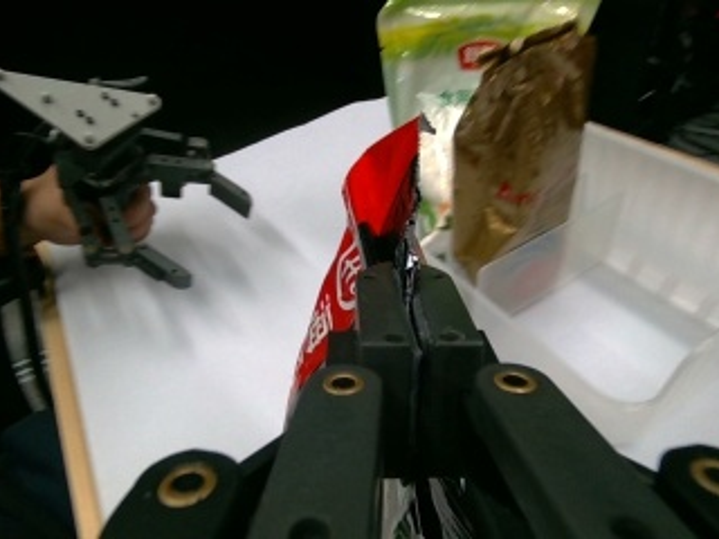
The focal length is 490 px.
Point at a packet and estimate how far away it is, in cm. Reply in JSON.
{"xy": [520, 129], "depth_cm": 24.2}
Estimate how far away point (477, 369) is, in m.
0.08
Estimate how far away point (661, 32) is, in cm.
144.1
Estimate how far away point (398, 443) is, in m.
0.08
